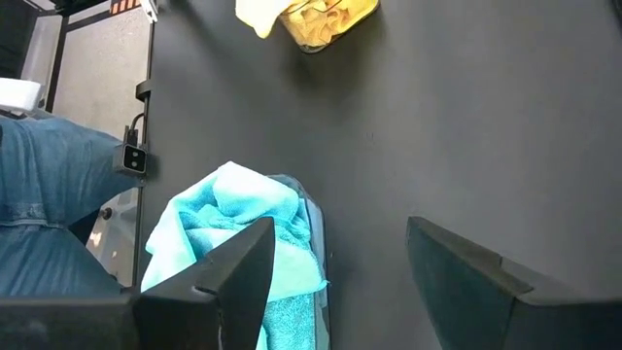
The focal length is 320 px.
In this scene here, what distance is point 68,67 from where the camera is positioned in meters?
2.016

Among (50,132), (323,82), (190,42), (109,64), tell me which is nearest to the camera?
(323,82)

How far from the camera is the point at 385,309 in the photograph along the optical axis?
1.273 feet

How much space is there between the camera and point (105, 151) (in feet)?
2.830

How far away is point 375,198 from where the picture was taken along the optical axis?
1.397 feet

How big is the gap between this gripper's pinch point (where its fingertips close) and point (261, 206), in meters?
0.249

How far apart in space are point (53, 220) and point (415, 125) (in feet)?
2.809

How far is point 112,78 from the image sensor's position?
1859mm

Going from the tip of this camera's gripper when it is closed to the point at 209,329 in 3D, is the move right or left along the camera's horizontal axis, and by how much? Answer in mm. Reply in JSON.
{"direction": "left", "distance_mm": 29}

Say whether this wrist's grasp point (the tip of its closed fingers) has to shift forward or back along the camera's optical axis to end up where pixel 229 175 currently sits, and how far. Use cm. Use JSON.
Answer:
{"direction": "forward", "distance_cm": 23.8}

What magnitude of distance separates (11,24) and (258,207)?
2.729m

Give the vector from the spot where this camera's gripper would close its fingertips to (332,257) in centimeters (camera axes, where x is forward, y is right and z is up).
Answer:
(31.3, 1.7, -9.0)

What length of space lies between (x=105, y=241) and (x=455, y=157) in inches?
64.68

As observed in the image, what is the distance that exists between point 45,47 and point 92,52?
1.504 feet

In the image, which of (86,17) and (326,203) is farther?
(86,17)

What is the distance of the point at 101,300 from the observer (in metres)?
0.034

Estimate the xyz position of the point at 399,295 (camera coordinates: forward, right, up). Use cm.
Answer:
(38.7, 10.8, -14.7)

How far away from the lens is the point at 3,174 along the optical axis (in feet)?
2.164

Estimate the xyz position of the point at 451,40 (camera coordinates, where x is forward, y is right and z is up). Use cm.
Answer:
(45.0, 20.1, 19.6)

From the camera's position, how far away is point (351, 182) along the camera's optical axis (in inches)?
17.37

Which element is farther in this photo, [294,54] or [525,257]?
[294,54]

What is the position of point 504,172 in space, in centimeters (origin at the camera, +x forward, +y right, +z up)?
(38.7, 23.9, 0.5)

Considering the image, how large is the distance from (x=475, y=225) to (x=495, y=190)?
5.0cm

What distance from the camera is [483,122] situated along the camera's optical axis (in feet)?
1.342

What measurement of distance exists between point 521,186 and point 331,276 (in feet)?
0.856

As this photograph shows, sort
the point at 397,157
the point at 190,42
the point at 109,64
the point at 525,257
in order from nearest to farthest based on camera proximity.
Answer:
the point at 525,257
the point at 397,157
the point at 190,42
the point at 109,64

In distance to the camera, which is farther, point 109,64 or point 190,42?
point 109,64
